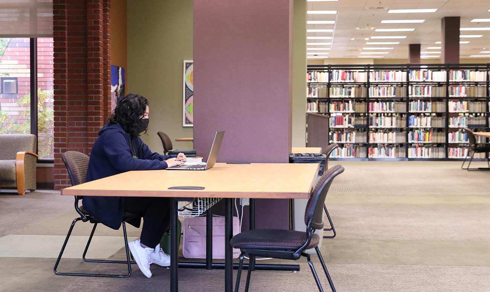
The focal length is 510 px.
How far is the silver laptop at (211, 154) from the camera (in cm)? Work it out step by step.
Endpoints: (172, 169), (224, 131)
Physical span ≈ 40.7 cm
Span in the image = √((224 − 172)² + (169 − 131)²) = 64 px
Depth = focal length × physical span ÷ span in the image = 510 × 40.7 ÷ 64 = 324.3 cm
